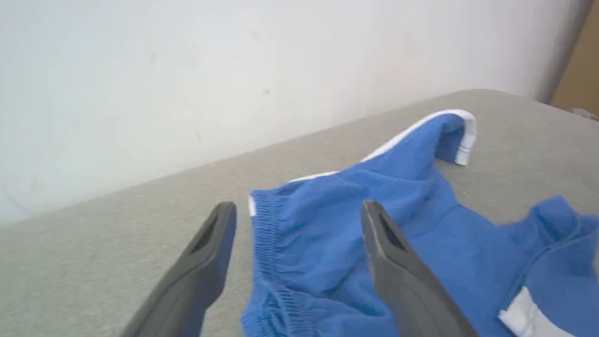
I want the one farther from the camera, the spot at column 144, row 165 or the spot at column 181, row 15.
The spot at column 144, row 165.
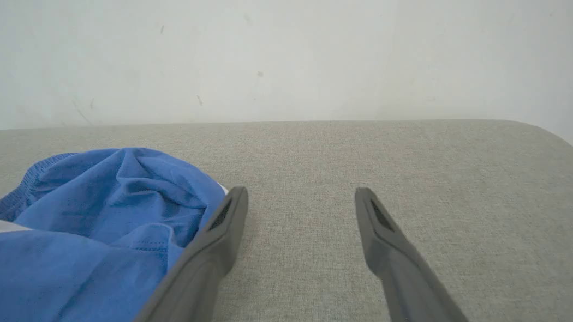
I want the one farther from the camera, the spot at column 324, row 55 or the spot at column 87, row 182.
The spot at column 324, row 55.
